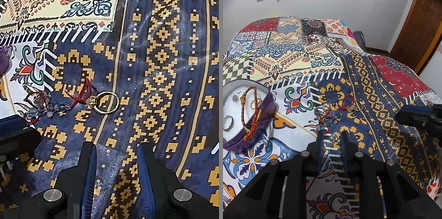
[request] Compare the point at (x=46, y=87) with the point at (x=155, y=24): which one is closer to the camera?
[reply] Closer: the point at (x=155, y=24)
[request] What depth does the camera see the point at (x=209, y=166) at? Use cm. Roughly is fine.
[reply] Maybe 11 centimetres.
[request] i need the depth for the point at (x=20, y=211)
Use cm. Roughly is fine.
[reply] 7 centimetres or so.
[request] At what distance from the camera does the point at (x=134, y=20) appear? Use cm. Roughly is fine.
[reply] Roughly 19 centimetres.
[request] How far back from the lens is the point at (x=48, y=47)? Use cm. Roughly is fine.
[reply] The camera is 21 centimetres from the point at (x=48, y=47).
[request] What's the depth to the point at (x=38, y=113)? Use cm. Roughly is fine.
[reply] Maybe 20 centimetres.
